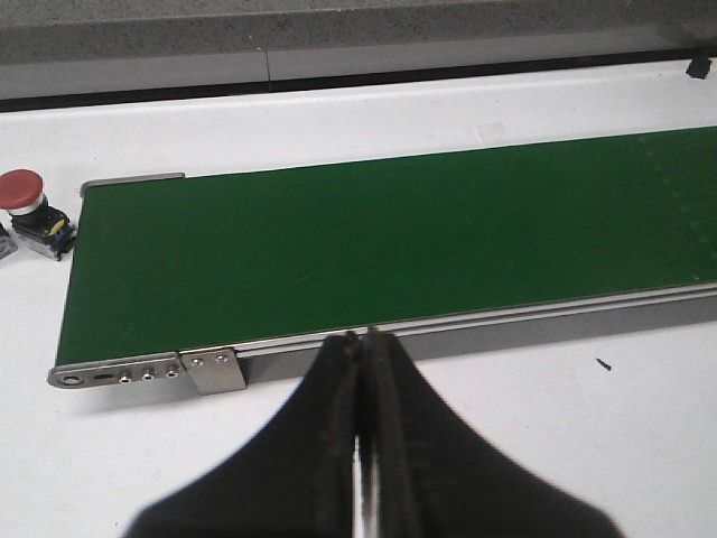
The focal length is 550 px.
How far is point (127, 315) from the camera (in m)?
0.36
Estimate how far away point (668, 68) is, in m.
0.64
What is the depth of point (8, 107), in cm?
56.8
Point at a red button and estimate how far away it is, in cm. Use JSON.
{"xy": [24, 196], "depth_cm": 41.4}
